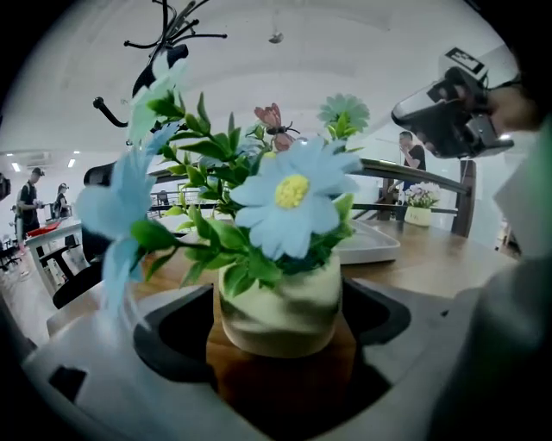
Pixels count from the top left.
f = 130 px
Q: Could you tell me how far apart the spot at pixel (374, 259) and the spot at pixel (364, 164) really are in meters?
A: 0.545 metres
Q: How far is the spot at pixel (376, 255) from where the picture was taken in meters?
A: 0.190 metres
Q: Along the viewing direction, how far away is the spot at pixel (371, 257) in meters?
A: 0.192 metres
